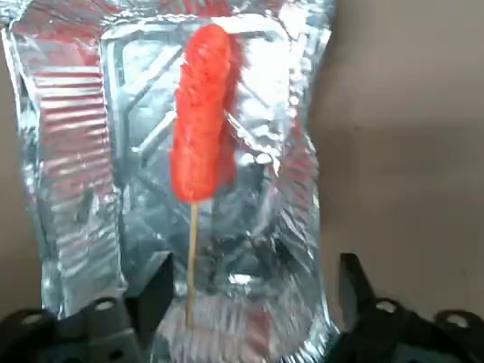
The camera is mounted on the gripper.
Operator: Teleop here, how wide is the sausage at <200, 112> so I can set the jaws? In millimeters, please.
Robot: 25 mm.
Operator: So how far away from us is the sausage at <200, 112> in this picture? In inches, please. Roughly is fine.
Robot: 7 in.
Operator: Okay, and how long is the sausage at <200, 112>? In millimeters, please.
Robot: 98 mm.
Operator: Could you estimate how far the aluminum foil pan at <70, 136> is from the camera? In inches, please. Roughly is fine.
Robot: 7 in.
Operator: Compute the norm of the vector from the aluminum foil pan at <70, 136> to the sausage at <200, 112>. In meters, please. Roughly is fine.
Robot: 0.07 m.
